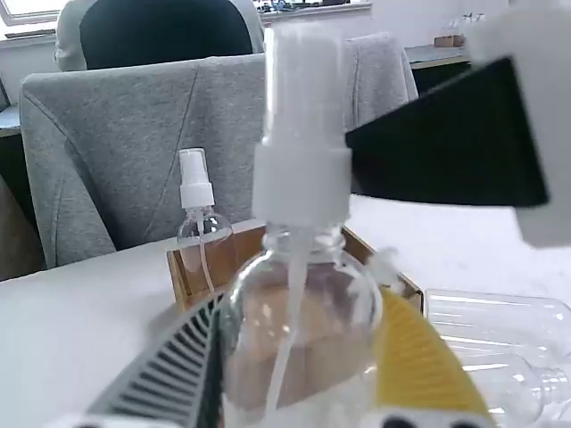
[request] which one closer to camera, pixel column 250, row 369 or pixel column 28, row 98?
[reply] I'd say pixel column 250, row 369.
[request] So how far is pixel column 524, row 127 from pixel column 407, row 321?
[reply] Looks like 7.2 cm.
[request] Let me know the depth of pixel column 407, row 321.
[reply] About 12.5 cm from the camera.
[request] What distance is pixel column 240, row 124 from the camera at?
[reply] Pixel column 240, row 124 sits about 45.8 cm away.
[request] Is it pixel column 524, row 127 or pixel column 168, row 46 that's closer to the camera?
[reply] That would be pixel column 524, row 127.
